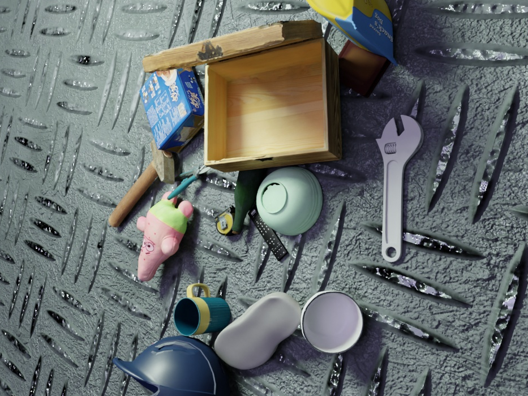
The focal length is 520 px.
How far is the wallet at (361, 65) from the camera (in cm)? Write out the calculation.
Opposite edges: (338, 54), (382, 76)
Real span parallel to the image plane ≈ 9.9 cm
Span in pixels = √((382 - 338)² + (76 - 54)²) = 49 px
Depth = focal length × real span / span in pixels = 520 × 9.9 / 49 = 105.1 cm
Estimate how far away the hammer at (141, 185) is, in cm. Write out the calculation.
Opposite edges: (161, 149), (117, 227)
Real span parallel to the image plane ≈ 24.3 cm
Span in pixels = √((161 - 117)² + (227 - 149)²) = 90 px
Depth = focal length × real span / span in pixels = 520 × 24.3 / 90 = 140.4 cm
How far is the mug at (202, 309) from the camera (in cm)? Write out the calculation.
Opposite edges: (173, 311), (230, 311)
Real span parallel to the image plane ≈ 13.0 cm
Span in pixels = 230 - 173 = 57 px
Depth = focal length × real span / span in pixels = 520 × 13.0 / 57 = 118.6 cm
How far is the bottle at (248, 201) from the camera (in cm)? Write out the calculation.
Opposite edges: (256, 169), (234, 233)
Real span parallel to the image plane ≈ 15.3 cm
Span in pixels = √((256 - 234)² + (233 - 169)²) = 68 px
Depth = focal length × real span / span in pixels = 520 × 15.3 / 68 = 117.0 cm
